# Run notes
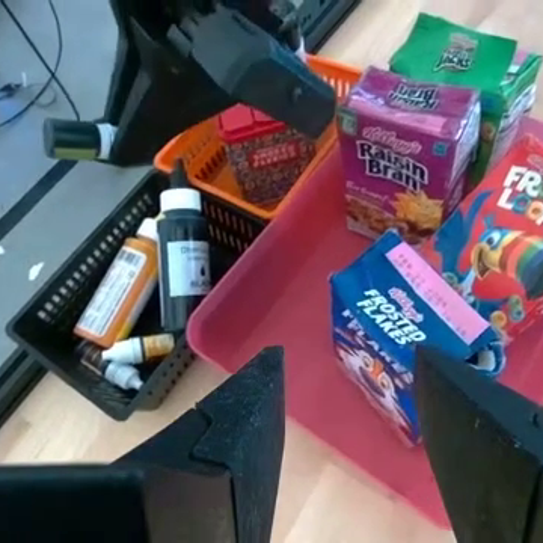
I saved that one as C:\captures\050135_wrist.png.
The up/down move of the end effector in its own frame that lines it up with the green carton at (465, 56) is 0.08 m up.
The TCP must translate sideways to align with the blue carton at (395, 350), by 0.03 m right.
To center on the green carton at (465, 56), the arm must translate right.
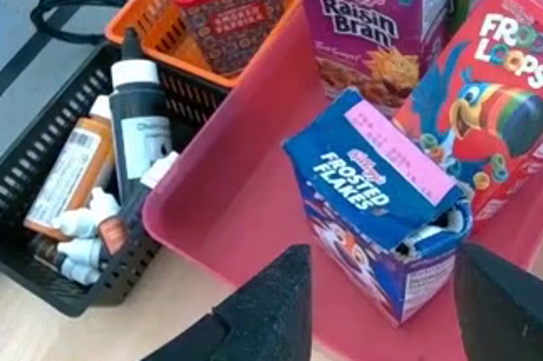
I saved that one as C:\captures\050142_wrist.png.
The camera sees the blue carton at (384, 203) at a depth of 0.21 m.
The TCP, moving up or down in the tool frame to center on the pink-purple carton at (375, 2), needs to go 0.04 m up.
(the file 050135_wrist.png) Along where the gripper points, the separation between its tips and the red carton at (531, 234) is 0.16 m.
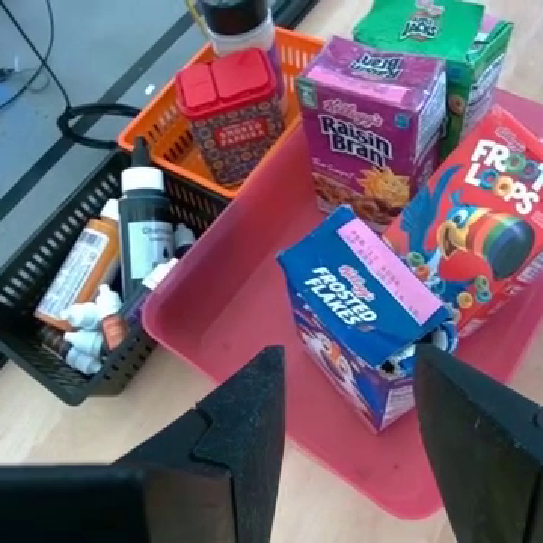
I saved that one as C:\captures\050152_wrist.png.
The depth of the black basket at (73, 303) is 0.32 m.
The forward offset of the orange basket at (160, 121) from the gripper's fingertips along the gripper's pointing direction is 0.29 m.
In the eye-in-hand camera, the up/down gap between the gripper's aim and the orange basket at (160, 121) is 0.04 m up.
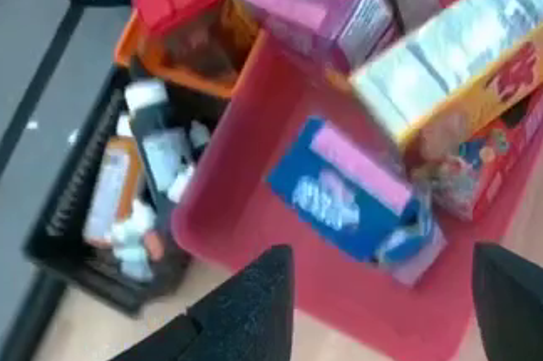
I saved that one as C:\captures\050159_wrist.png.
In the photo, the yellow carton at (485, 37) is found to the right of the gripper.
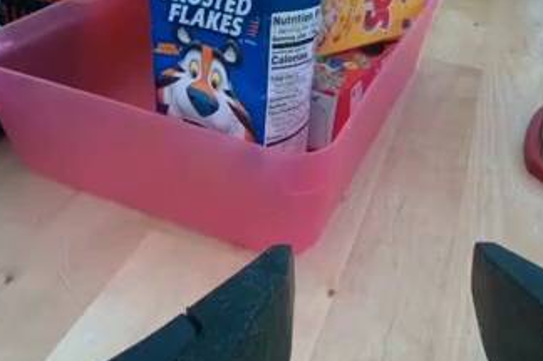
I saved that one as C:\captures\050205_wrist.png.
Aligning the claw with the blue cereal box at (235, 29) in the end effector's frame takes 0.05 m left and 0.03 m up.
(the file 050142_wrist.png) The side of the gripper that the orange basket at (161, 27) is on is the left.
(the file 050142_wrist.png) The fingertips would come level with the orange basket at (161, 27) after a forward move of 0.31 m.
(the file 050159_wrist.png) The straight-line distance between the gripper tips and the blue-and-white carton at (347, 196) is 0.14 m.
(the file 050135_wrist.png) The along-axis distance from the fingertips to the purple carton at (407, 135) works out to 0.18 m.
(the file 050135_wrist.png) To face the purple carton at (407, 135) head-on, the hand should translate 0.05 m right and 0.04 m up.
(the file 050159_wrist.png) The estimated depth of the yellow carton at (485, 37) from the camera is 0.25 m.
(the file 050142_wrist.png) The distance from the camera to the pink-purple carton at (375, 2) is 0.27 m.
